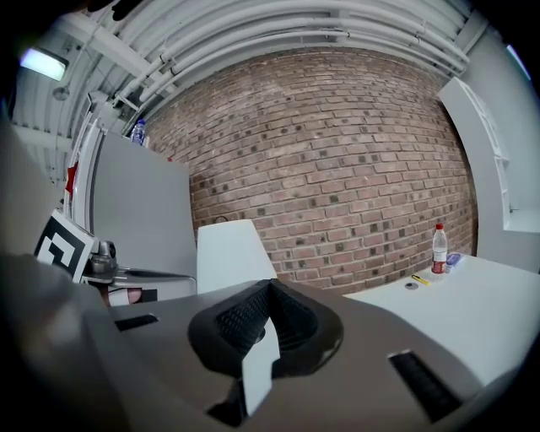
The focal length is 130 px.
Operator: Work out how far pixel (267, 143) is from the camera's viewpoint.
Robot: Roughly 628 mm.
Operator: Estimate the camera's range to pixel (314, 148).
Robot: Roughly 580 mm.
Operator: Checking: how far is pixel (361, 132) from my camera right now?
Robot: Roughly 526 mm.
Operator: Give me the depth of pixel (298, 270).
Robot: Roughly 601 mm.
